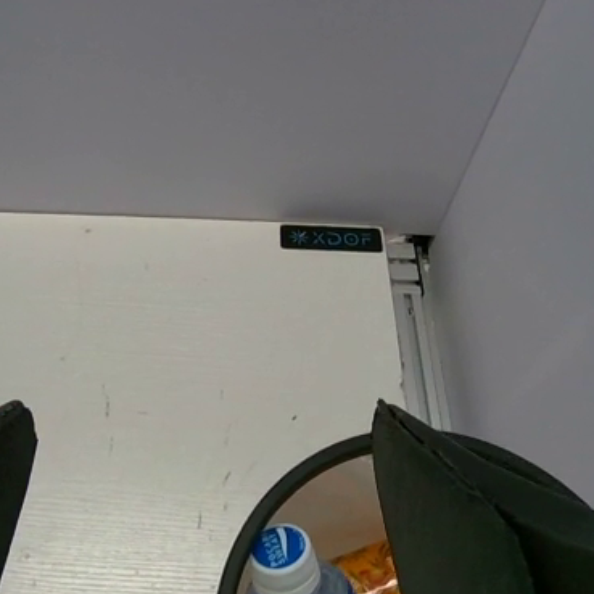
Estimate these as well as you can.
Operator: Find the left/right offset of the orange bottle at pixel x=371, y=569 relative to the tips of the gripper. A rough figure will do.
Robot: 9 cm right
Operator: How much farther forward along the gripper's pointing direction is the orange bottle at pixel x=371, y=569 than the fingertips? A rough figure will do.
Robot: 6 cm
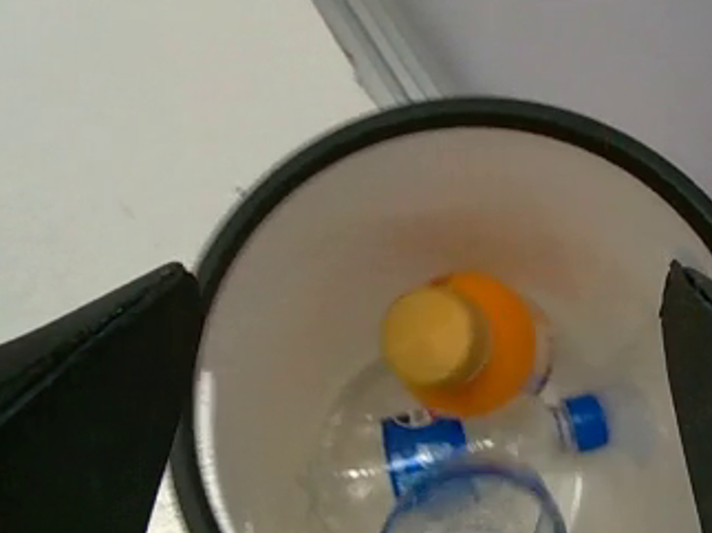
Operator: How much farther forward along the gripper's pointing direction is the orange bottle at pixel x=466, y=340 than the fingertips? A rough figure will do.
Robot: 10 cm
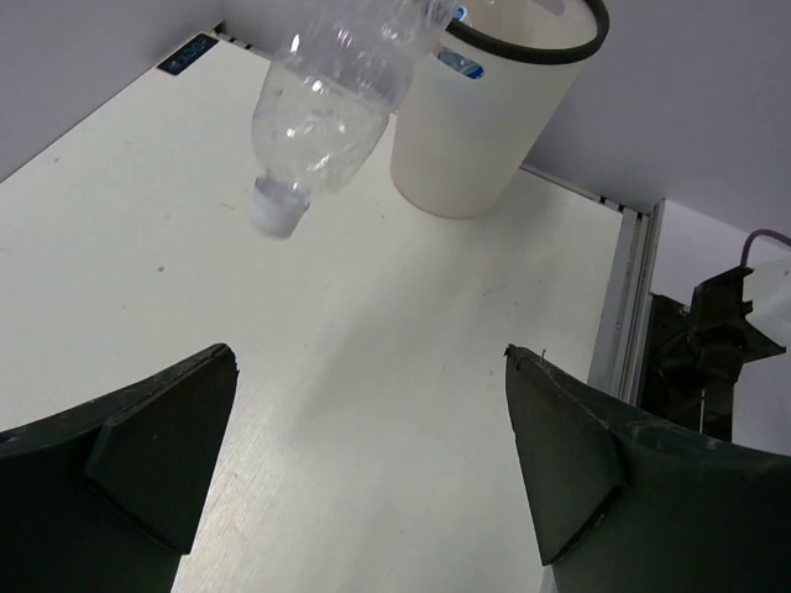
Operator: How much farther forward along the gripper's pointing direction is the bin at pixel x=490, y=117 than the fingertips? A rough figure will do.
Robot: 36 cm
